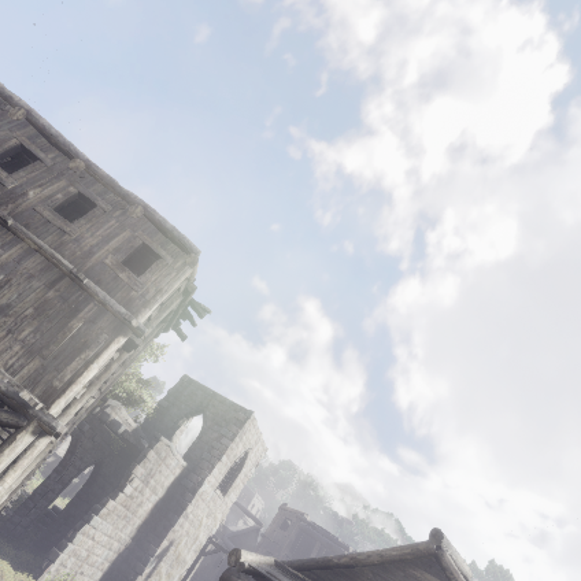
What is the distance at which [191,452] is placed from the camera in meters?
28.9

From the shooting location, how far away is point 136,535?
26.0 meters

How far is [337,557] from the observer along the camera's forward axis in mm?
14350

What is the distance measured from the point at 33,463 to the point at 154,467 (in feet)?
35.6

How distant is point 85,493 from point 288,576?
52.8 ft

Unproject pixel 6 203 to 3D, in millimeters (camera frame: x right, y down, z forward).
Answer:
(-7533, -2451, 12550)

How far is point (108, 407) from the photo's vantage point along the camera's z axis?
25199mm

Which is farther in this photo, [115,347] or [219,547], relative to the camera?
[219,547]

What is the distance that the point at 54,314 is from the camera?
475 inches

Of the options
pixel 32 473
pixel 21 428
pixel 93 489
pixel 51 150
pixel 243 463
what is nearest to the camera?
pixel 21 428

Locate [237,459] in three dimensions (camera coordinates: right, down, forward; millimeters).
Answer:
(-3147, 10659, 30340)

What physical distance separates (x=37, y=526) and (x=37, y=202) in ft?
74.0

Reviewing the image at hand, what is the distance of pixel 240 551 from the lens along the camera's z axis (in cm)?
1331

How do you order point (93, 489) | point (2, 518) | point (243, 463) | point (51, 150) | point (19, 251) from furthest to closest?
point (243, 463), point (93, 489), point (2, 518), point (51, 150), point (19, 251)

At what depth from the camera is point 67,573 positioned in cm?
2194

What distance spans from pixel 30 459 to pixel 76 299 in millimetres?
4348

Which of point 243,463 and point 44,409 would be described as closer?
point 44,409

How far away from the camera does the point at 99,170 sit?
45.5 ft

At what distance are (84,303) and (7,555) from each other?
15009 millimetres

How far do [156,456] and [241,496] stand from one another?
41.7 metres

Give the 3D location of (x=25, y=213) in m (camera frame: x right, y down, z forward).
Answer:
(-7.13, -2.22, 12.71)

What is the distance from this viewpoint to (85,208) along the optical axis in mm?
15536
